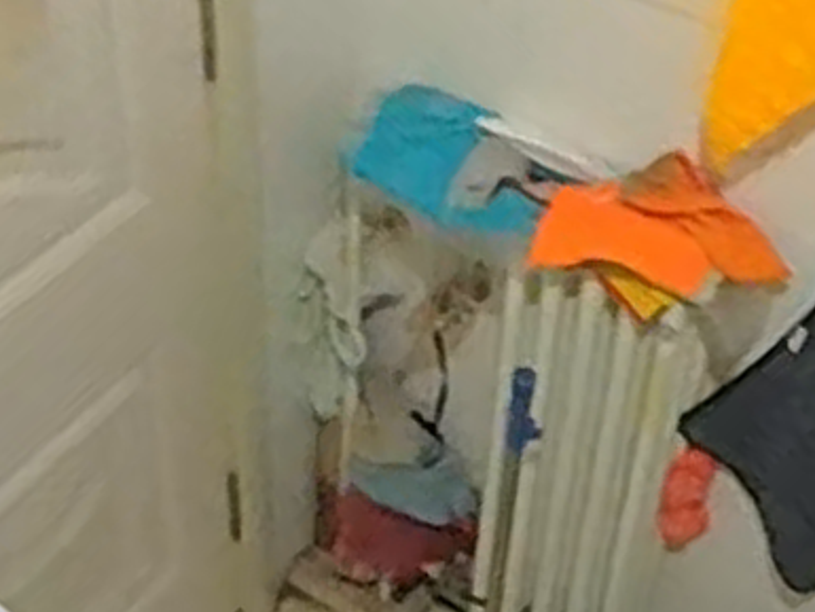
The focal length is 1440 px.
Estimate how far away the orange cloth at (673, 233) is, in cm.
155.5
